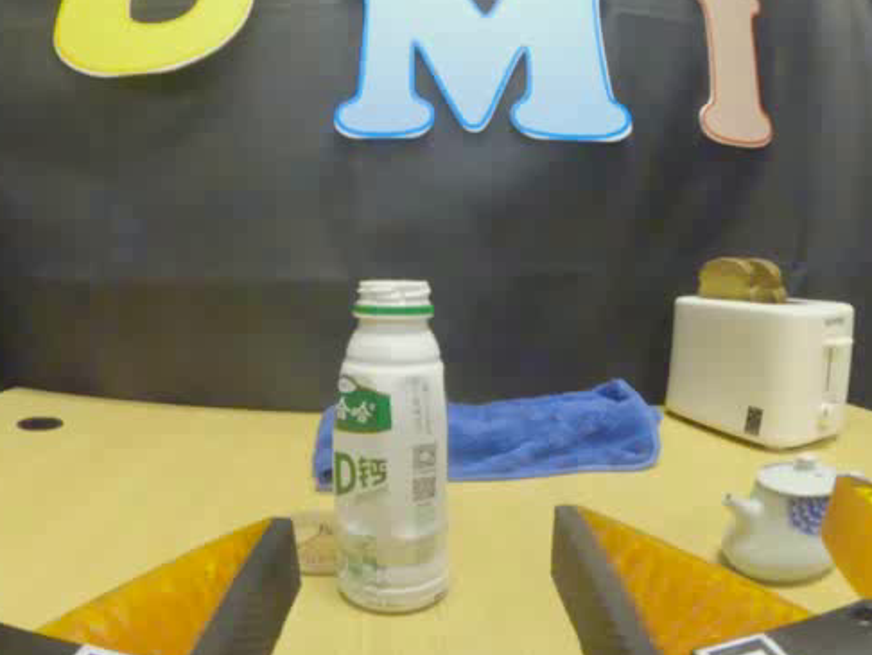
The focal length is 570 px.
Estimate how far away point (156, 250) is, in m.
0.648
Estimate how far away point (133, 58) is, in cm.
64.2
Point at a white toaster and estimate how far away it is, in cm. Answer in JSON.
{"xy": [759, 354], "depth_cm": 54.2}
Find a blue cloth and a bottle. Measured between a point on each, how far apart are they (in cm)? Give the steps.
Blue cloth: pixel (576, 429), depth ≈ 49.4 cm
Bottle: pixel (393, 372), depth ≈ 26.0 cm
Difference in the image plane ≈ 19.9 cm
Depth difference = 49.4 - 26.0 = 23.4 cm
Distance = sqrt(difference in the image plane^2 + depth difference^2) = sqrt(19.9^2 + 23.4^2) = 30.7 cm
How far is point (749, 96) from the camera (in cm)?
67.0
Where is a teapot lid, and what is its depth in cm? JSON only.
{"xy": [801, 474], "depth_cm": 28.2}
